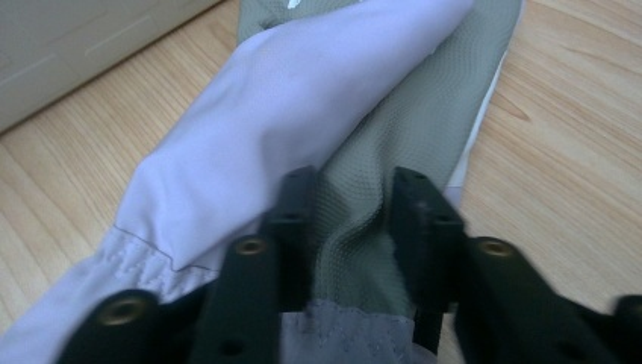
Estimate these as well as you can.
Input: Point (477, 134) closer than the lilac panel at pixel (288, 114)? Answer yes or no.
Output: No
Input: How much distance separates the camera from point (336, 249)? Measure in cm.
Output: 9.2 cm
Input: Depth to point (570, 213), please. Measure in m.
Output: 0.118 m
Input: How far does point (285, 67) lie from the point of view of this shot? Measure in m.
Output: 0.084 m
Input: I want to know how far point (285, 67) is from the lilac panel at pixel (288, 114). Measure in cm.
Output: 1.3 cm
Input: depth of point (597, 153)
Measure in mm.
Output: 128 mm
